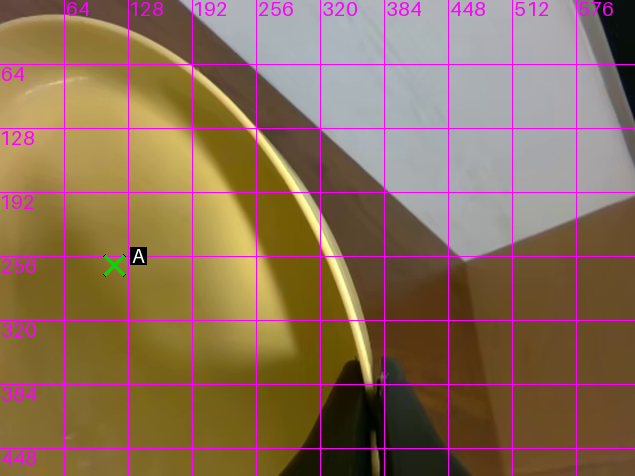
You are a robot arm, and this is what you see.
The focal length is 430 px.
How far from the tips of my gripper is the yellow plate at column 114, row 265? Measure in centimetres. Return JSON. {"result_cm": 8.6}
